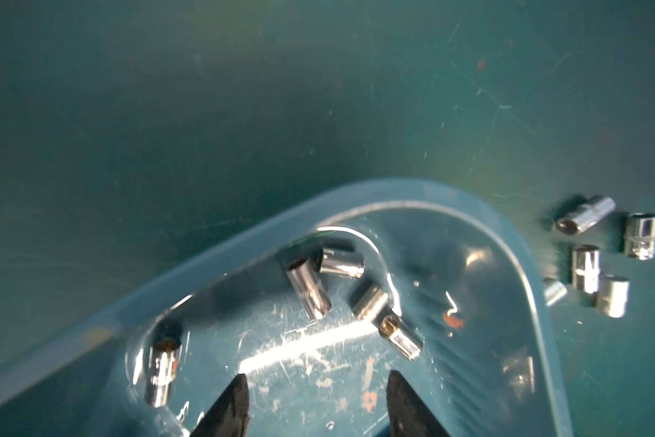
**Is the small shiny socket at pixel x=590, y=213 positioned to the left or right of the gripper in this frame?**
right

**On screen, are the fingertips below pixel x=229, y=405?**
no

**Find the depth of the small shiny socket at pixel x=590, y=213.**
~0.144 meters

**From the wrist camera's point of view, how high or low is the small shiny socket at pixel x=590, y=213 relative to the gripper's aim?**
0.030 meters up

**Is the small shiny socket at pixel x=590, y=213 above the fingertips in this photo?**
yes

